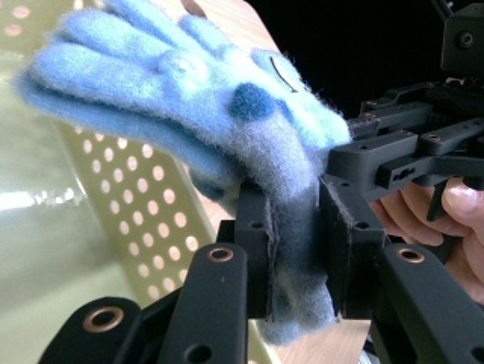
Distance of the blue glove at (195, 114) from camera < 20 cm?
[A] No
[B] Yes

B

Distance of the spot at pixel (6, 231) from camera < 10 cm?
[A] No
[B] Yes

A

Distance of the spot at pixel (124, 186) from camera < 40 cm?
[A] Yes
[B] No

A

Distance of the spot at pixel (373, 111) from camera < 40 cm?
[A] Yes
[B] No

A

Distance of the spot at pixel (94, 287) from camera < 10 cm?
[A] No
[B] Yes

A

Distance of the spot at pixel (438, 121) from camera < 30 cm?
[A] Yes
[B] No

A

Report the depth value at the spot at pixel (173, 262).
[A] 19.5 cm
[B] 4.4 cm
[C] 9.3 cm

A

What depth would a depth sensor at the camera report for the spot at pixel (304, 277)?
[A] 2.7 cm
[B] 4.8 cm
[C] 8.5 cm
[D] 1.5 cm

C

